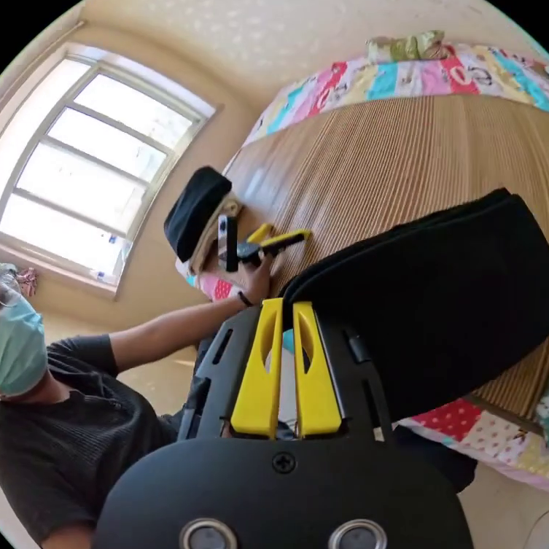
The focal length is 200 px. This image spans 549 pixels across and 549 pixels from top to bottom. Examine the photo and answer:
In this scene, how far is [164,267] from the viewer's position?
1.79m

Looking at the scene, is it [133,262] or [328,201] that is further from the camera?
[133,262]

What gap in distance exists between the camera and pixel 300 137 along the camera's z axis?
853 mm

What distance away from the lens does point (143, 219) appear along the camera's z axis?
5.277ft

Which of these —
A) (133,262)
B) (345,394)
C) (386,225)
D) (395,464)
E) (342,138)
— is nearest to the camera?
(395,464)

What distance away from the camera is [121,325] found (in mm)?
1596

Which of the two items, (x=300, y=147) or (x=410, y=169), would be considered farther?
(x=300, y=147)

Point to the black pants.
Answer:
[444,290]

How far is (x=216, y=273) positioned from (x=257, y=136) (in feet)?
3.43

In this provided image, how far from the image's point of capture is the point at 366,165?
52.5cm

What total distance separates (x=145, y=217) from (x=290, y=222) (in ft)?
5.12

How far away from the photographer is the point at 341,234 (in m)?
0.50

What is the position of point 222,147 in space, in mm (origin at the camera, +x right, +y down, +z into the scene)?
(-510, -1238, 1780)

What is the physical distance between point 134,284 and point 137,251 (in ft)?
1.00

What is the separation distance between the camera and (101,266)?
1511 mm

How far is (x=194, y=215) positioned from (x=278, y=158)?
470 mm

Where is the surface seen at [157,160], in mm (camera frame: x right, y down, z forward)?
(-1127, -1136, 1666)

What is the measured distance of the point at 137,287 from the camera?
166.5 centimetres
